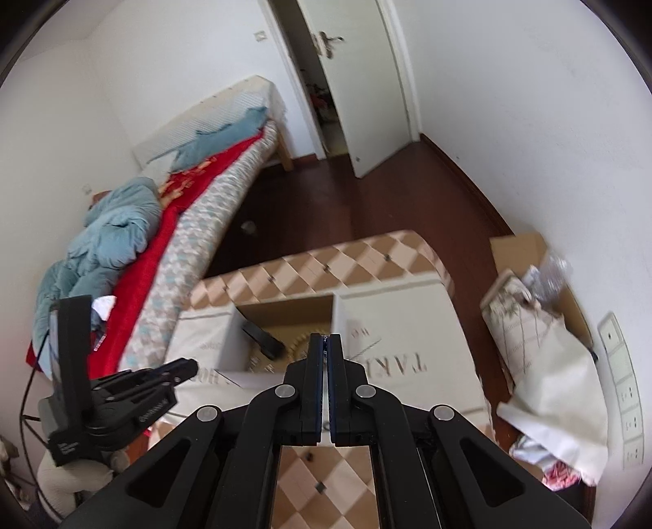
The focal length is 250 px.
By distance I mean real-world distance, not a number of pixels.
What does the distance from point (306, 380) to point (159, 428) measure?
47.9cm

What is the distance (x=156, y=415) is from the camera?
12.6cm

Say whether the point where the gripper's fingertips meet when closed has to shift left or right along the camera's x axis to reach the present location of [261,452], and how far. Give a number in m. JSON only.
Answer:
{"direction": "left", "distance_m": 0.016}

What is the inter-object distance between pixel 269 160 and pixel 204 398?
7.183ft

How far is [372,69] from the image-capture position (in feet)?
4.240

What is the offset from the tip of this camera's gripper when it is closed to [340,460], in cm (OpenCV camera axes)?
(2.0, 20.2, 13.3)

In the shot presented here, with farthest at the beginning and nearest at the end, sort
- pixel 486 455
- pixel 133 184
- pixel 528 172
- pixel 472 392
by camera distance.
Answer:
pixel 133 184, pixel 528 172, pixel 472 392, pixel 486 455

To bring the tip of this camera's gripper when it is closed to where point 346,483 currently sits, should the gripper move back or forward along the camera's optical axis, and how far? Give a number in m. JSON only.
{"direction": "forward", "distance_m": 0.108}

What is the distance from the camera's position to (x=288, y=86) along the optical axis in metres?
1.595

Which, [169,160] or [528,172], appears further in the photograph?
[169,160]

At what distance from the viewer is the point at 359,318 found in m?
0.404

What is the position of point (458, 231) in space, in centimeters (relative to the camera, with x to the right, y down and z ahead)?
(65.0, -21.8, 108.1)

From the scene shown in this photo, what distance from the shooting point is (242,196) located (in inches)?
42.96

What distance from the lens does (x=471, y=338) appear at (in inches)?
29.19

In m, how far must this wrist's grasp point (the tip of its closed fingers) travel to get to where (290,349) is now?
0.280

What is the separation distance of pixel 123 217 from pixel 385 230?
1.183 m

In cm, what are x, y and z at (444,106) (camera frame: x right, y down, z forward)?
(75.4, -106.6, 117.5)

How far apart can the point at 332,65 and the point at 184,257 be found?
1.346 metres

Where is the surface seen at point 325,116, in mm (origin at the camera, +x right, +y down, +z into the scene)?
(22, -2444, 3266)

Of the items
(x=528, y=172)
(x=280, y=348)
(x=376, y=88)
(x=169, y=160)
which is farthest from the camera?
(x=169, y=160)

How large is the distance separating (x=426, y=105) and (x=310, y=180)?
1115 millimetres

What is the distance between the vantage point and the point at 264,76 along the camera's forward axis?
4.951 feet

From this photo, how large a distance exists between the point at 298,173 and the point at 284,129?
418 millimetres

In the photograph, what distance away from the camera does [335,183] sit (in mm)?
1712

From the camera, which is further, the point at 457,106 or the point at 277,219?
the point at 277,219

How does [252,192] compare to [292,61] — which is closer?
[292,61]

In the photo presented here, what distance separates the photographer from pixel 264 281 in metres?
0.529
